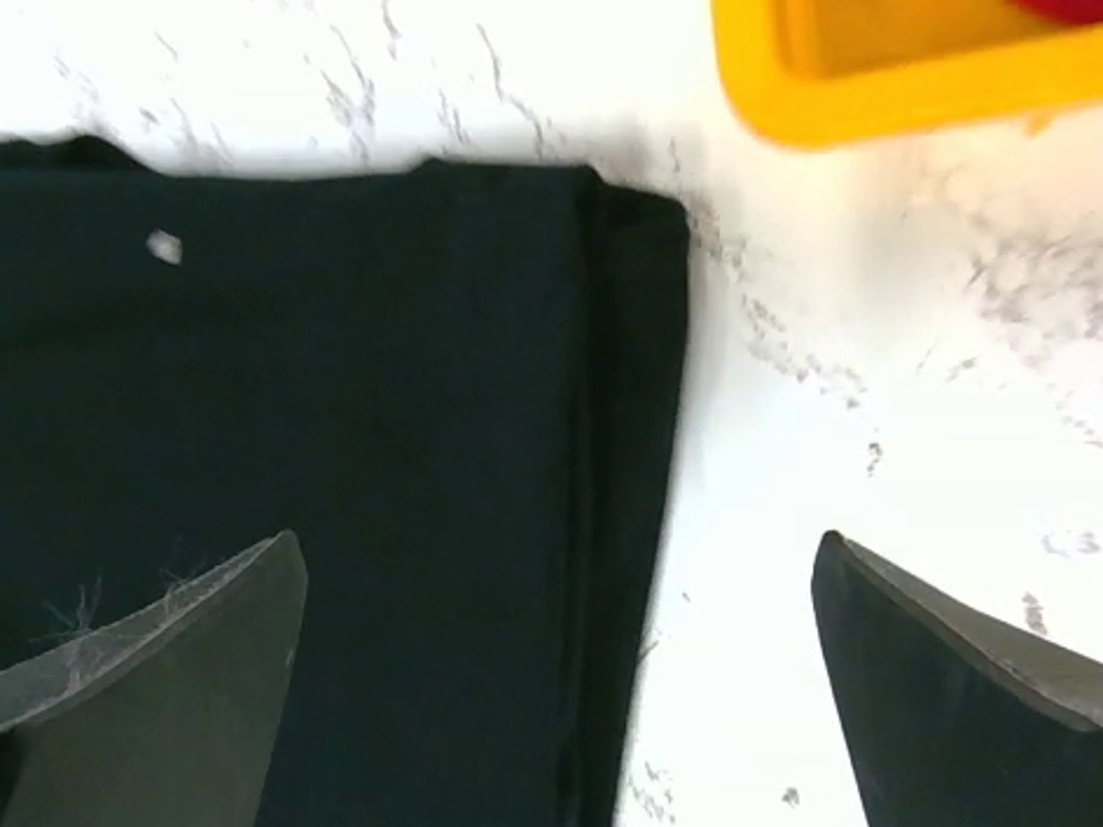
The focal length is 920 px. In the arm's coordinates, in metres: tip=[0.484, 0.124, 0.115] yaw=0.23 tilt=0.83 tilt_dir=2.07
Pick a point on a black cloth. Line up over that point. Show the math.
Black cloth: at (417, 370)
Spot straight below the gripper: (663, 484)
Gap right in the picture ≈ -0.070 m
Gap up in the picture ≈ 0.031 m
Picture right, in the arm's axes = (cos(yaw), sin(yaw)) = (cos(0.23), sin(0.23)) = (0.974, 0.228)
Picture up, in the arm's axes = (-sin(yaw), cos(yaw)) = (-0.228, 0.974)
Move = gap right · picture right + gap up · picture up = -0.070 · (0.974, 0.228) + 0.031 · (-0.228, 0.974) = (-0.075, 0.014) m
Target = tip + move = (0.484, 0.124) + (-0.075, 0.014) = (0.409, 0.138) m
Distance to move = √((-0.075)² + 0.014²) = 0.076 m
Lined up before the move (within 0.02 m)? 0.076 ≥ 0.02, so no
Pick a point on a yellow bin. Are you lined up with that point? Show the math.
Yellow bin: at (868, 19)
Spot straight below the gripper: (663, 484)
Gap right in the picture ≈ 0.052 m
Gap up in the picture ≈ 0.115 m
Picture right, in the arm's axes = (cos(yaw), sin(yaw)) = (cos(0.23), sin(0.23)) = (0.974, 0.228)
Picture up, in the arm's axes = (-sin(yaw), cos(yaw)) = (-0.228, 0.974)
Move = gap right · picture right + gap up · picture up = 0.052 · (0.974, 0.228) + 0.115 · (-0.228, 0.974) = (0.024, 0.124) m
Target = tip + move = (0.484, 0.124) + (0.024, 0.124) = (0.508, 0.248) m
Distance to move = √(0.024² + 0.124²) = 0.126 m
Lined up (within 0.02 m)? 0.126 ≥ 0.02, so no
